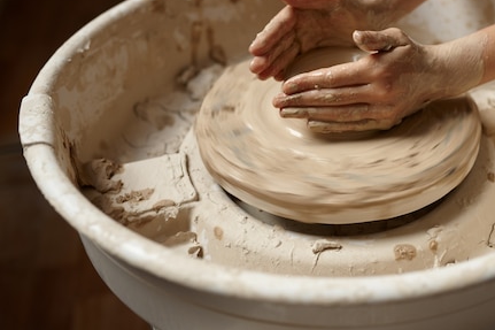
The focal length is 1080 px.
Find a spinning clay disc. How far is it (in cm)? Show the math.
Location: (331, 159)
Edges: (198, 140), (469, 168)
Span in the image = √((469 - 198)² + (168 - 140)²) = 272 px
Physical span ≈ 26.5 cm
Depth = focal length × physical span / span in the image = 1080 × 26.5 / 272 = 105.2 cm
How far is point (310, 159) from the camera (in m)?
1.05
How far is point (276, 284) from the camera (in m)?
0.87
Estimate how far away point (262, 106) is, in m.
1.11
